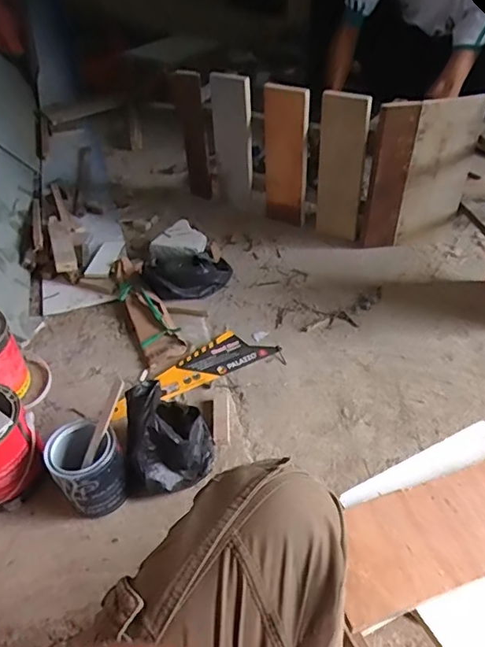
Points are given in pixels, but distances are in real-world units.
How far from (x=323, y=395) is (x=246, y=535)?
2.022 feet

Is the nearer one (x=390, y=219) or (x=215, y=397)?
(x=215, y=397)

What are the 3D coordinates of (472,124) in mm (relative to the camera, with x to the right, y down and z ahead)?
(502, -433, 1119)

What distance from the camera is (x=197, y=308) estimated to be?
1.156 meters

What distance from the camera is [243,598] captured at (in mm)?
346

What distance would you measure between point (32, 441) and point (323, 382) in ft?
1.758

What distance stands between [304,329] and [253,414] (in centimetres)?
25.3

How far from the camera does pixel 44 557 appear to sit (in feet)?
2.505

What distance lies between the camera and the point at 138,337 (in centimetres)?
110.3

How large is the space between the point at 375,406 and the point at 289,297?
35.3 centimetres

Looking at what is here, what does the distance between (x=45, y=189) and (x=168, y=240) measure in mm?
645

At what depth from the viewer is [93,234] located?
1410mm

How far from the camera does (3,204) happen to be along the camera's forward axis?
1.410 m

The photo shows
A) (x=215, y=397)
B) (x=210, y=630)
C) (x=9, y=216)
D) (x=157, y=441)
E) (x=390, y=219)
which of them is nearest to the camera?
(x=210, y=630)

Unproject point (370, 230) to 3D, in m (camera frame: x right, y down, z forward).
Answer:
(0.318, -0.232, 1.267)

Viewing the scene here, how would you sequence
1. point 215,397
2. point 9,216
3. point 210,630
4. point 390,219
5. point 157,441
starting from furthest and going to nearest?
point 9,216
point 390,219
point 215,397
point 157,441
point 210,630

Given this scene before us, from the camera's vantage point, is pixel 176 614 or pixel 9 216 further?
pixel 9 216

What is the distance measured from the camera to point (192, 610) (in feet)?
1.138

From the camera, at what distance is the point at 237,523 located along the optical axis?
374 mm

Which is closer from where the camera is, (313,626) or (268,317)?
(313,626)

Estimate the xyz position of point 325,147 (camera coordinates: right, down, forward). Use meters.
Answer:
(0.202, -0.428, 1.239)

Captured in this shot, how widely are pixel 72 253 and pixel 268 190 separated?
555mm

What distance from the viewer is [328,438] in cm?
89.7
